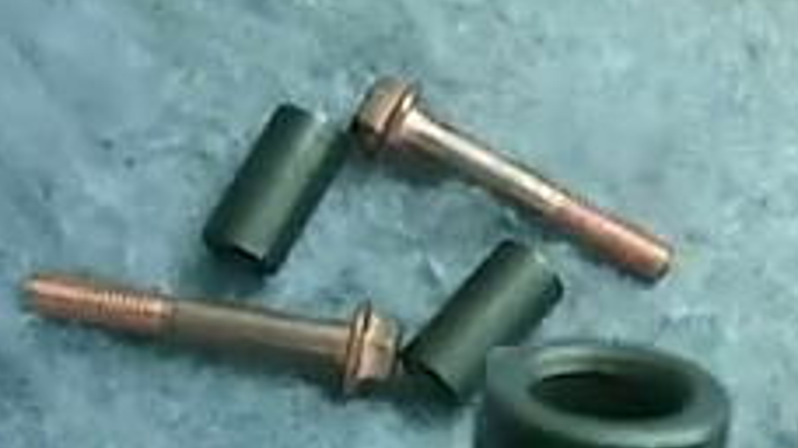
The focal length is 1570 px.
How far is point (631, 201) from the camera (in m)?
0.356
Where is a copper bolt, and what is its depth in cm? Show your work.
Position in the image: (393, 120)
Opposite edges: (362, 103), (669, 256)
Size in the image = √((669 − 362)² + (256 − 103)²) = 343 px
Physical size ≈ 7.4 cm
Depth = focal length × physical size / size in the image = 1570 × 7.4 / 343 = 33.9 cm
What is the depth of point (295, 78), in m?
0.349
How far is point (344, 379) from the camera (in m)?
0.317
